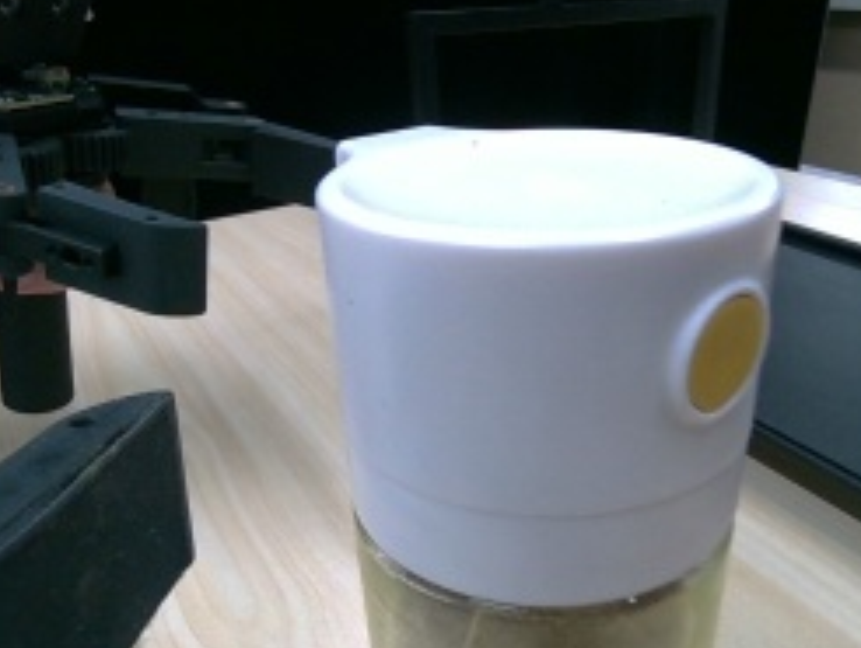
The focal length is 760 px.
To fit around the chunky white plastic cap at pixel 547,257, the fingers should spread 53 millimetres.
The chunky white plastic cap at pixel 547,257 and the round yellow button at pixel 733,331 sit about 26 millimetres from each other.
